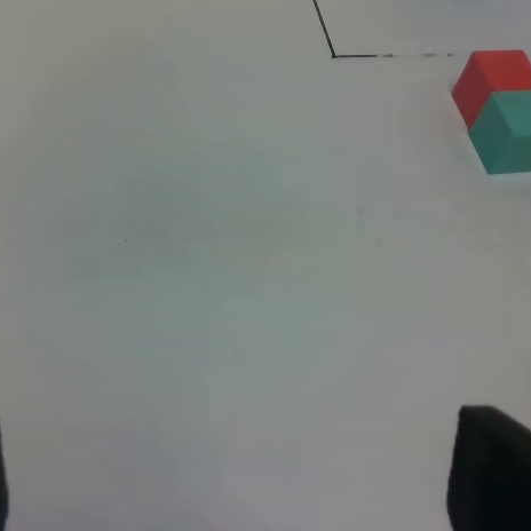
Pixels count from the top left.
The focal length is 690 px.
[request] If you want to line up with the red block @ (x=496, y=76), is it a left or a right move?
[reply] Right
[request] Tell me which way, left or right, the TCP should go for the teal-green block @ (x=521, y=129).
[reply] Right
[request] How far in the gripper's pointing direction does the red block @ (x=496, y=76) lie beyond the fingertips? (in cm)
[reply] 39.0 cm
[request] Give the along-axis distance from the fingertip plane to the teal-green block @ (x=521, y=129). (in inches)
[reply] 13.8 in
